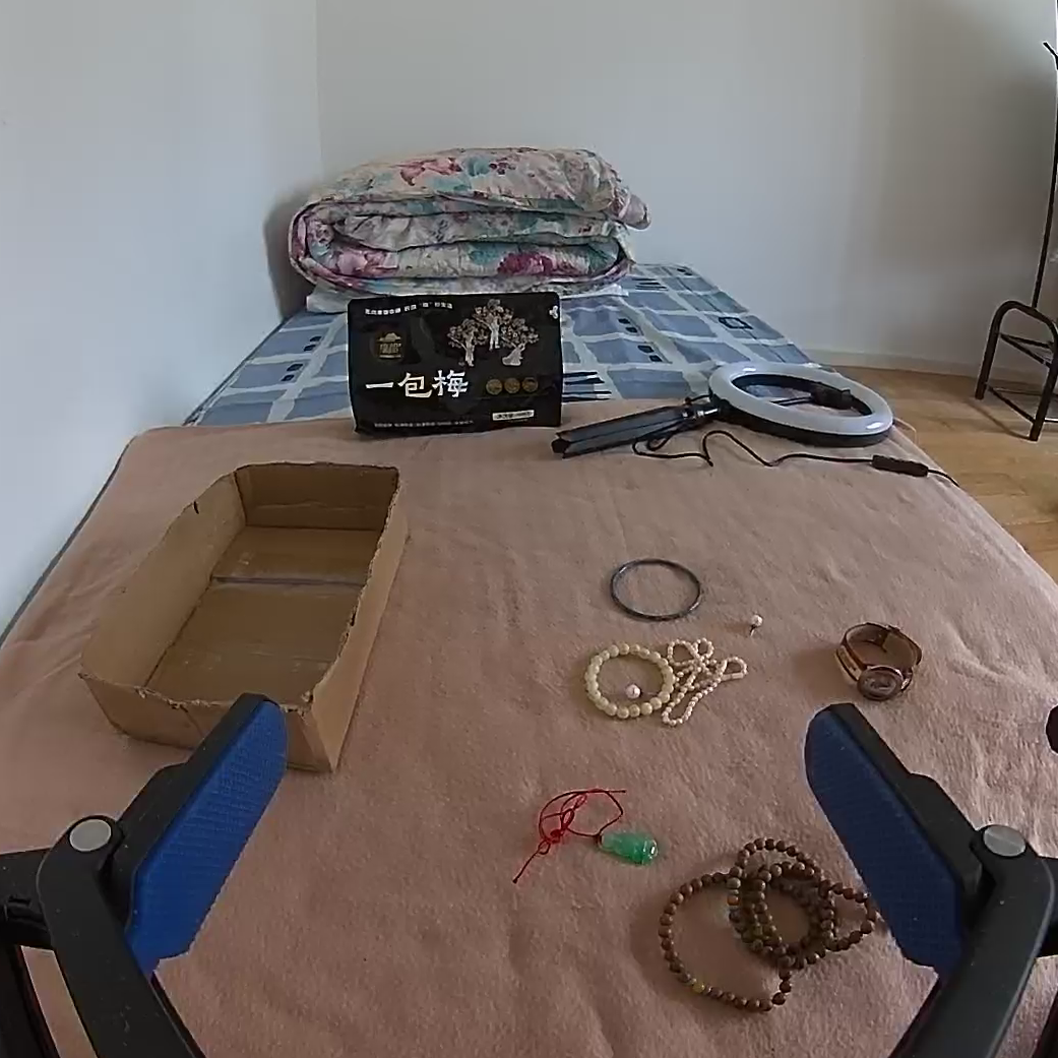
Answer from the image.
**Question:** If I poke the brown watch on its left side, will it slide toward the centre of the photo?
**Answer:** no

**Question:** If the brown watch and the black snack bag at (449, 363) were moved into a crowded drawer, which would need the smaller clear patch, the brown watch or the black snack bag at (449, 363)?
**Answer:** the brown watch

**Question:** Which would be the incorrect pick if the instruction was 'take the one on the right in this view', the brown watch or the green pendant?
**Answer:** the green pendant

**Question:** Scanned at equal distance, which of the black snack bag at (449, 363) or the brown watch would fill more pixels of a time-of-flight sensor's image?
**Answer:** the black snack bag

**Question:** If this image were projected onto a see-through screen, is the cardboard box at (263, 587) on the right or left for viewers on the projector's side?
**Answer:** left

